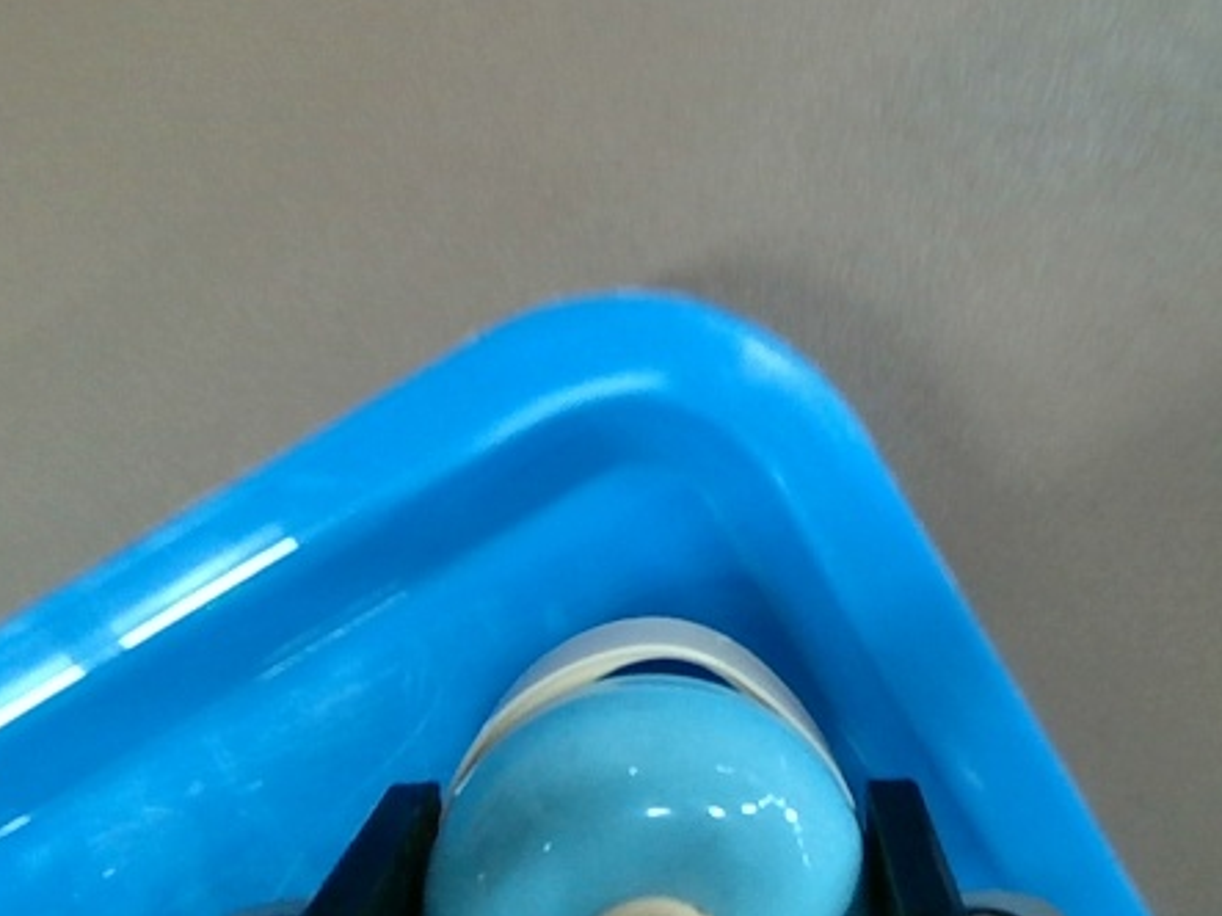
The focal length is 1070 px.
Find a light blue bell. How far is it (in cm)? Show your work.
Position in the image: (644, 875)
Opposite edges: (431, 856), (862, 856)
Apparent span = 862 - 431 = 431 px
Physical span ≈ 5.3 cm
Distance from the camera = focal length · physical span / apparent span = 1070 · 5.3 / 431 = 13.2 cm
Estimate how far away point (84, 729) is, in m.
0.158
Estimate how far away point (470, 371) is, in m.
0.140
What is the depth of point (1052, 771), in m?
0.139
